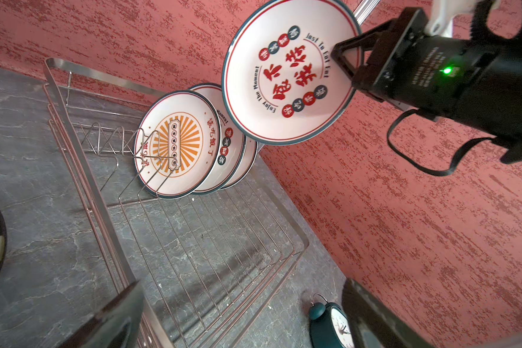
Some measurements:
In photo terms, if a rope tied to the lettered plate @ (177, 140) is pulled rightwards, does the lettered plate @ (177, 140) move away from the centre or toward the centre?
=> toward the centre
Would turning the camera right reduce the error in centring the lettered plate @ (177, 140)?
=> no
